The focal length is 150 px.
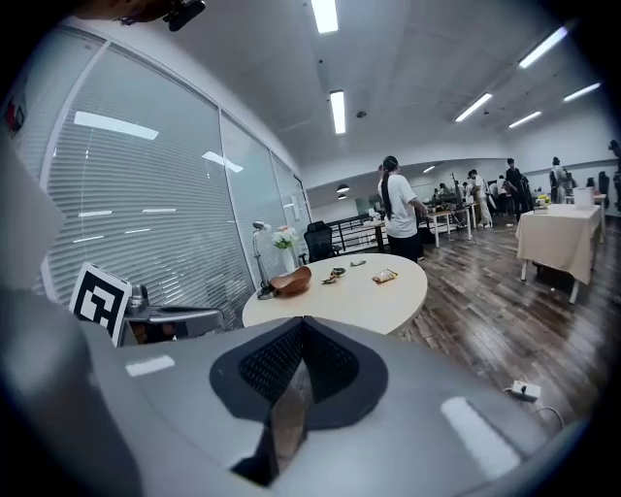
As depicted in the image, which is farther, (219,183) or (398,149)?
(398,149)

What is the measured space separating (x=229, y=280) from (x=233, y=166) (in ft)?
3.173

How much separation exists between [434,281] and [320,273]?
5.739 ft

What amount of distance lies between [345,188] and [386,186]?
3.074 metres

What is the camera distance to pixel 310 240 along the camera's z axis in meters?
2.584

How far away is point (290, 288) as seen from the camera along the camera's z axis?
2.386 feet

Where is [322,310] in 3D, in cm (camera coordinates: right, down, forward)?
(5.6, 25.2, 55.0)

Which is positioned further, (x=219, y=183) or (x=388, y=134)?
(x=388, y=134)

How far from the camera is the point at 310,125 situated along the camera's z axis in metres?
2.800

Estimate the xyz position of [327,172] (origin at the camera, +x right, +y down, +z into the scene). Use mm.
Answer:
(519, -2008, 3712)

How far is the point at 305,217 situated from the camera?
133.60 inches

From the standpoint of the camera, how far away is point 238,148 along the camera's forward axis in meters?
1.219

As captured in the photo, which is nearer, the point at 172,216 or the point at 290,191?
the point at 172,216

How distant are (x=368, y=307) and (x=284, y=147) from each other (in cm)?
339.1

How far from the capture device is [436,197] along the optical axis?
299.0 centimetres

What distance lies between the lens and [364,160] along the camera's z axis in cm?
340.5

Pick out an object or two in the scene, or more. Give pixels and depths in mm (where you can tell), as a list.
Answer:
- orange packet (386, 276): 629 mm
- bowl (292, 281)

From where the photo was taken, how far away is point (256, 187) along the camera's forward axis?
1476 millimetres
